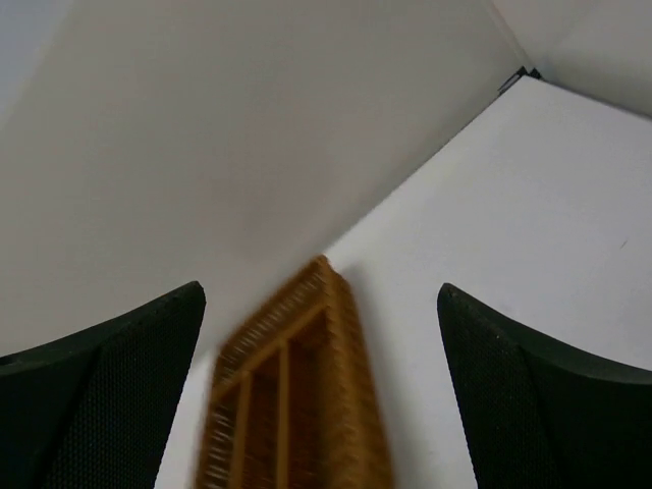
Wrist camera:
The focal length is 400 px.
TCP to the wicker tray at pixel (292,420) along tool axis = 0.060 metres
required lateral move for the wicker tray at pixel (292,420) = left
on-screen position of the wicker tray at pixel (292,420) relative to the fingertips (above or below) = below
